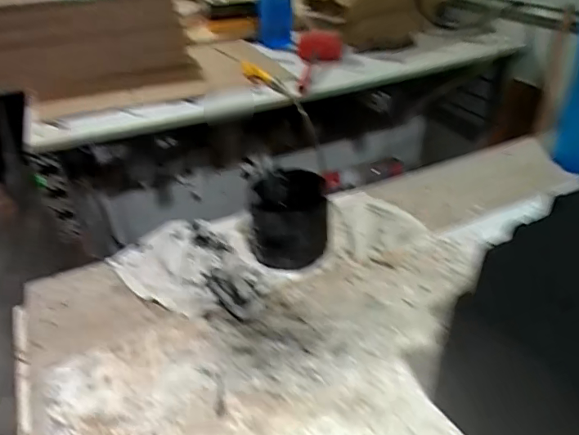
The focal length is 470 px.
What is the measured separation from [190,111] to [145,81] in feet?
1.12

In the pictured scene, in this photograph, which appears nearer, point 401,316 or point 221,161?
point 401,316

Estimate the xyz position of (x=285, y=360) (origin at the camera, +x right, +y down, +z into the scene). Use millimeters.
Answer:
(-4, 141, 466)

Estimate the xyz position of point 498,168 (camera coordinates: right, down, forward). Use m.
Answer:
(0.346, -0.081, 0.778)

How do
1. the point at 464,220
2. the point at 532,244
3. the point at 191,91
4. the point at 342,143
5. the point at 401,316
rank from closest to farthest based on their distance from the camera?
the point at 532,244 < the point at 401,316 < the point at 464,220 < the point at 191,91 < the point at 342,143

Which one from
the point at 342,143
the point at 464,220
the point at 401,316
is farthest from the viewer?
the point at 342,143

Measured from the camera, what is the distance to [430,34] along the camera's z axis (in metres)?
1.44

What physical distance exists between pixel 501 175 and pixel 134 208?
111.3 centimetres

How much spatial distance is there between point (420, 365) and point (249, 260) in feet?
0.80

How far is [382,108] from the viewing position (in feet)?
4.53

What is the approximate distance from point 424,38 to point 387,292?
1.14 meters

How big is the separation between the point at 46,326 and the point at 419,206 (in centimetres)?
50.1

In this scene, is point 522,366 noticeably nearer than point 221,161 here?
Yes

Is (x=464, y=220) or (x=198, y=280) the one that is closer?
(x=198, y=280)

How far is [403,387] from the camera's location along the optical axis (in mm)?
437

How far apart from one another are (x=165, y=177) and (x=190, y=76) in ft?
1.26

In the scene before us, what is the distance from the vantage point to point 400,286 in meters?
0.55

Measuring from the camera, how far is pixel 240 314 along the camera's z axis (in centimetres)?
50.1

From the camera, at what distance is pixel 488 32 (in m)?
1.39

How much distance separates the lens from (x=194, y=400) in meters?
0.43

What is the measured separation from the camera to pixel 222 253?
0.60m

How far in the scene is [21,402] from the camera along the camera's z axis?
1.491 feet

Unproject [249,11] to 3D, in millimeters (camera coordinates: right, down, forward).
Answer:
(-139, -707, 1616)
